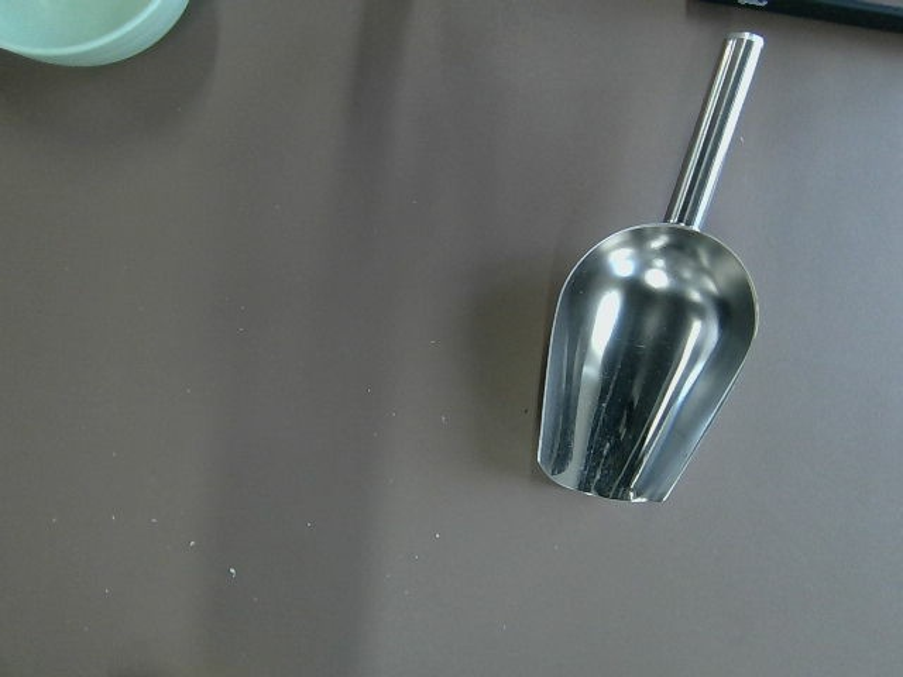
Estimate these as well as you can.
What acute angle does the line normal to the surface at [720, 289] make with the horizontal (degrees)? 52°
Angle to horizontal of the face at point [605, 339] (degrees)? 11°
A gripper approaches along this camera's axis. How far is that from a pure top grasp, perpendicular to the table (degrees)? 1°
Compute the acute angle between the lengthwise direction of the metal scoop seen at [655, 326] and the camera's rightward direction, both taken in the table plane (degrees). 81°
